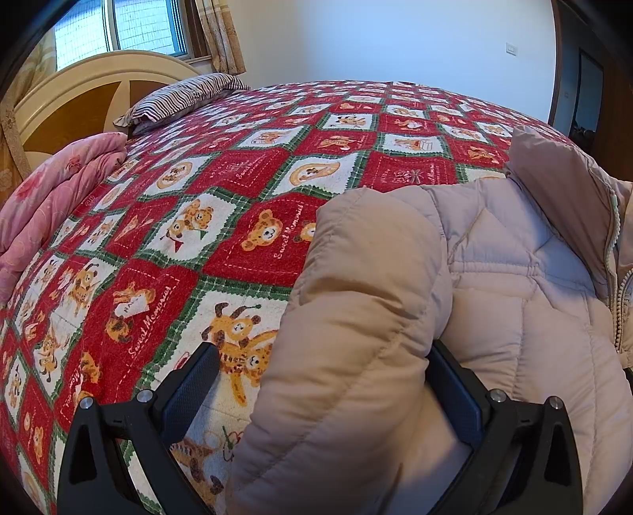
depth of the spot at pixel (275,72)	1392 mm
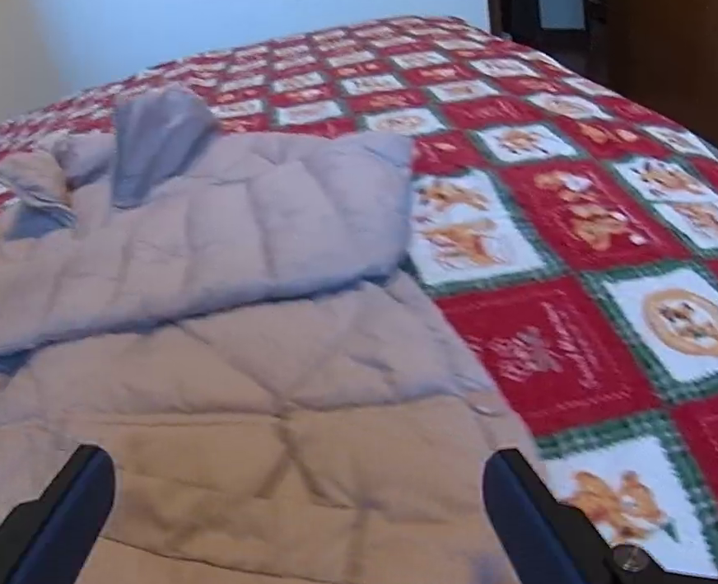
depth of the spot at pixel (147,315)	249 mm
